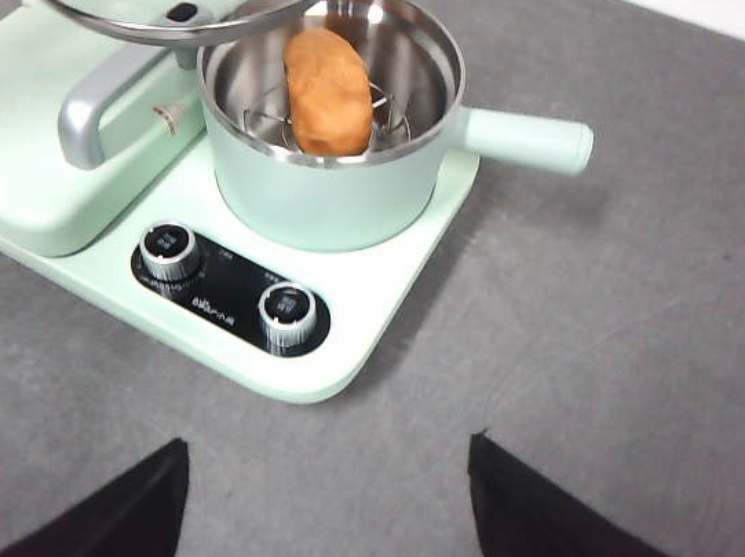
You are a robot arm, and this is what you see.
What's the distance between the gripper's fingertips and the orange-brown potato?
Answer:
27.9 cm from the fingertips.
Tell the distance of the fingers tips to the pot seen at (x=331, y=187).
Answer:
About 24.2 cm.
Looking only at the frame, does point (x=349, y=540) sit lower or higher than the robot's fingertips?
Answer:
Point (x=349, y=540) is lower in the frame.
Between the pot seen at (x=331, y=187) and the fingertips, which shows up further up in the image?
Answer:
In the image, the pot seen at (x=331, y=187) appears further up.
